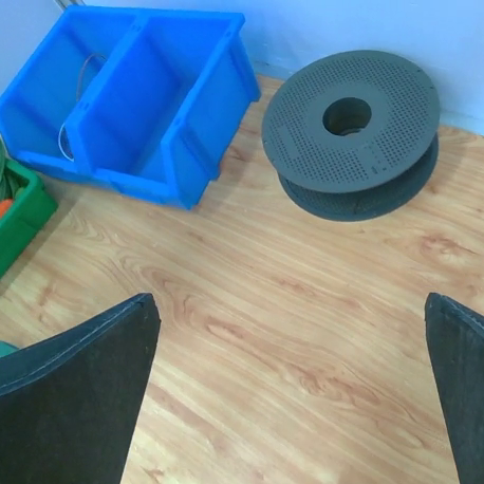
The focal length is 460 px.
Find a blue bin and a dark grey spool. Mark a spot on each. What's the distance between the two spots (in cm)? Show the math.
Blue bin: pixel (132, 89), depth: about 61.2 cm
Dark grey spool: pixel (350, 122), depth: about 52.5 cm
Difference in the image plane: about 29.2 cm
Depth difference = 61.2 - 52.5 = 8.7 cm
Total distance = sqrt(difference in the image plane^2 + depth difference^2) = sqrt(29.2^2 + 8.7^2) = 30.5 cm
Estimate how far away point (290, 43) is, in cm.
62.5
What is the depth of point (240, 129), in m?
0.629
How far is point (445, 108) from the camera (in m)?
0.561
